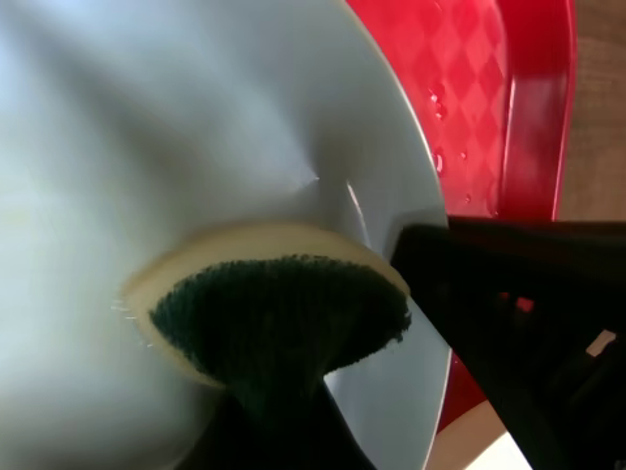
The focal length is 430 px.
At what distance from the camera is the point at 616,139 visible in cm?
22.8

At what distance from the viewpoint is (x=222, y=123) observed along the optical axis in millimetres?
84

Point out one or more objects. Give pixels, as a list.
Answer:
- yellow sponge (266,307)

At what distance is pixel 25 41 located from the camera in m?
0.061

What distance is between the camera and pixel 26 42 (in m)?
0.061

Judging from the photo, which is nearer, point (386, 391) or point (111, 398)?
point (111, 398)

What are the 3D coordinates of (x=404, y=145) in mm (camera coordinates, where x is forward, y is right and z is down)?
(101, 21, -21)

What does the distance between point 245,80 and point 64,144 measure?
36 mm

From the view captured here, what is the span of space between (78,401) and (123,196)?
1.51 inches

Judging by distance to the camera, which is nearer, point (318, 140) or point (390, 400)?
point (318, 140)

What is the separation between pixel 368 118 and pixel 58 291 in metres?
0.072

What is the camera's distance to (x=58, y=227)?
0.070m

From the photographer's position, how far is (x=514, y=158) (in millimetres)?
159

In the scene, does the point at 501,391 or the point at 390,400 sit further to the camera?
the point at 390,400

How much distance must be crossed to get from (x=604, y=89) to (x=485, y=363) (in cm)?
17.8

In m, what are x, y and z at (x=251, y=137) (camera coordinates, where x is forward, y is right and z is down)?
(0.088, -0.013, -0.020)

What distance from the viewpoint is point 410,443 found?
12.0cm

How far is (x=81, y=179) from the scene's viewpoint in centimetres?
7.1
